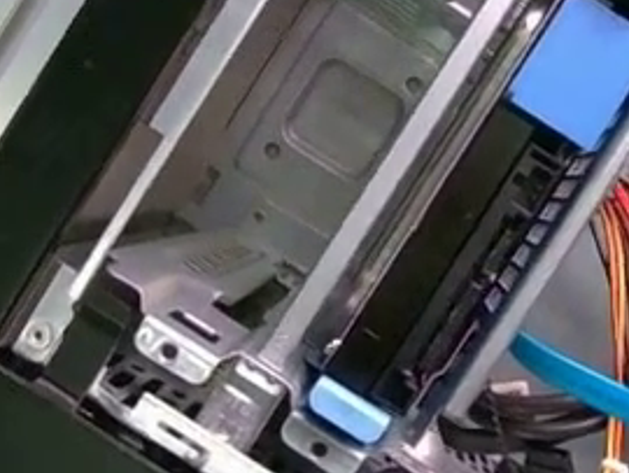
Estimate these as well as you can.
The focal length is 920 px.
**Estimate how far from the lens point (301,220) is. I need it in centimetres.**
Roughly 33.9 cm.

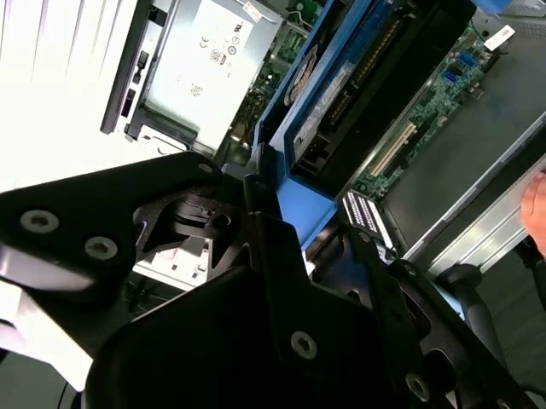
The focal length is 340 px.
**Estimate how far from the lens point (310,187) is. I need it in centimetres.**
Roughly 13.4 cm.

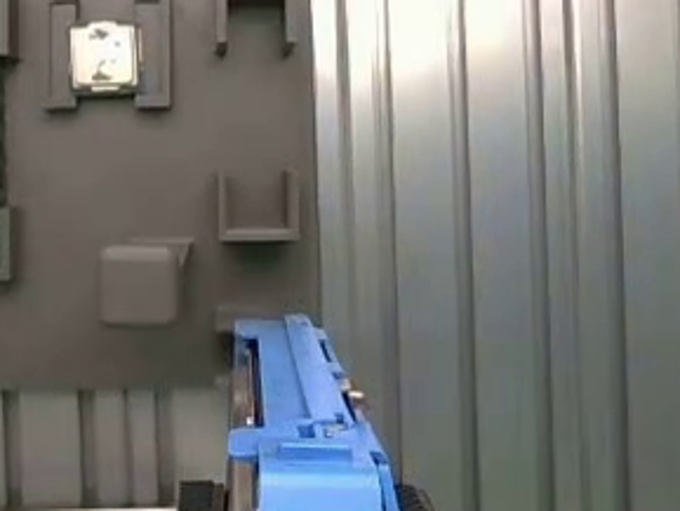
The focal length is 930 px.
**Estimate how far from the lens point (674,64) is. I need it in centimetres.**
Roughly 50.3 cm.

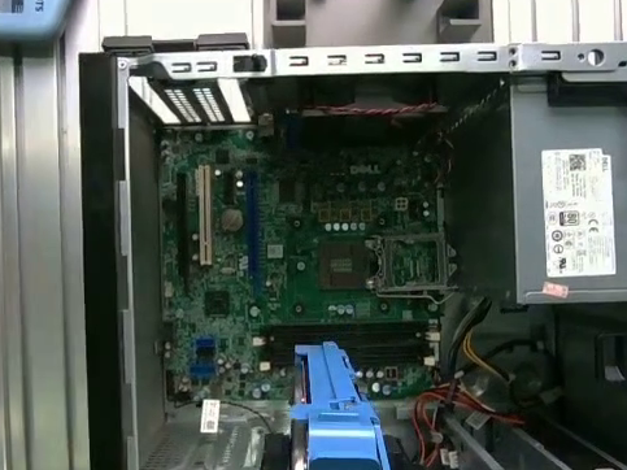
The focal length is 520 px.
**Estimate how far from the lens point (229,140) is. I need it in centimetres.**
Roughly 45.5 cm.

